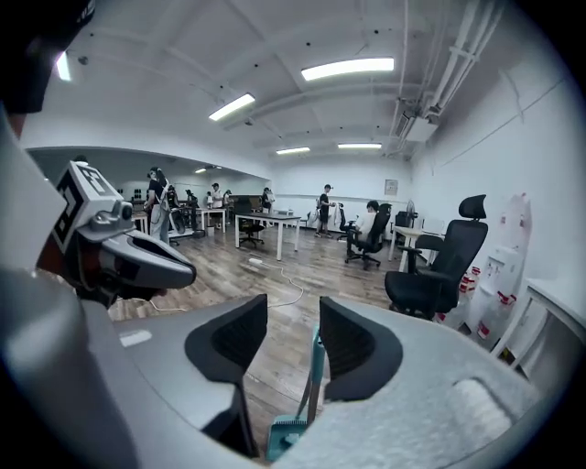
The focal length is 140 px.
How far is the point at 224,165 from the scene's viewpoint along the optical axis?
4017mm

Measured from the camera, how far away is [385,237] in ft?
14.55

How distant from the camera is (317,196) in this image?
538.2 centimetres

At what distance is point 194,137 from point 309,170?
13.655ft

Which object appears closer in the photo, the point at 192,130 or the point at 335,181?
the point at 192,130

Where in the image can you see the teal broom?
(316,357)

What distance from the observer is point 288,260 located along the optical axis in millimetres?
2438

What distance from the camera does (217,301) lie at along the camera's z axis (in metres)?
1.21

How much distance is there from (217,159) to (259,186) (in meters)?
2.29

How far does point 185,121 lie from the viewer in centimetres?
257.1

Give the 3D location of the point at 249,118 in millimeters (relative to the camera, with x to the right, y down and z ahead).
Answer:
(-1154, -2986, 3002)

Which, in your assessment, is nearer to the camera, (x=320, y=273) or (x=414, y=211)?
(x=320, y=273)

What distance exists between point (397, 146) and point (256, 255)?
4.99 meters

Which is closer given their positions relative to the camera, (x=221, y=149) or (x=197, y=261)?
(x=197, y=261)

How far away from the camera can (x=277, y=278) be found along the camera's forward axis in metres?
1.79

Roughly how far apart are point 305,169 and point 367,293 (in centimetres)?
513.8

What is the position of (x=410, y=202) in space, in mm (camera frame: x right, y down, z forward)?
(3099, -738, 2971)

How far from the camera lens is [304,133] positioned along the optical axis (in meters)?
3.92
